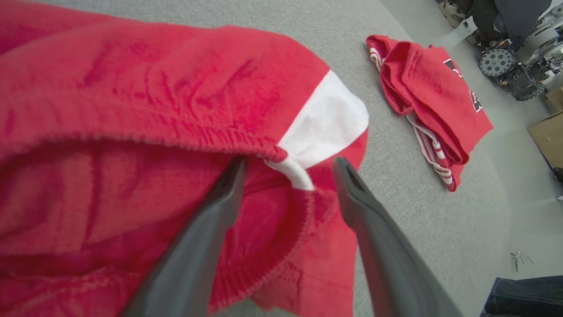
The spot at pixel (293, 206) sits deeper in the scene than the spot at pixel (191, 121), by 2.2 cm.
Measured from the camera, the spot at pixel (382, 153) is 19.7 cm away.
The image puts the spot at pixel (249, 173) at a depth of 10.5 cm.
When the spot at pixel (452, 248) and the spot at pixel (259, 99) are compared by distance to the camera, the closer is the spot at pixel (259, 99).
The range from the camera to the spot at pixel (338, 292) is 11.1 cm.
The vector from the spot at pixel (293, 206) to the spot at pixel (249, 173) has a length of 2.8 cm.
